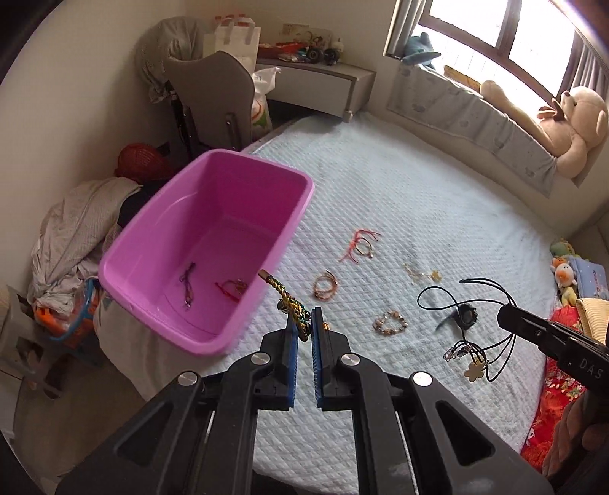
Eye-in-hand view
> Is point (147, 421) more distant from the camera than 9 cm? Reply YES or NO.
NO
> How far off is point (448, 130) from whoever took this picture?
96.6 cm
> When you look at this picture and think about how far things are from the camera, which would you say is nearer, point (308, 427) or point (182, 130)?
point (308, 427)
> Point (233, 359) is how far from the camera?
39.2 cm
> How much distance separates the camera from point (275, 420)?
33.7 cm
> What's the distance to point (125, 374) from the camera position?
32.7 cm
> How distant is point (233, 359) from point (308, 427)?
19.0 cm
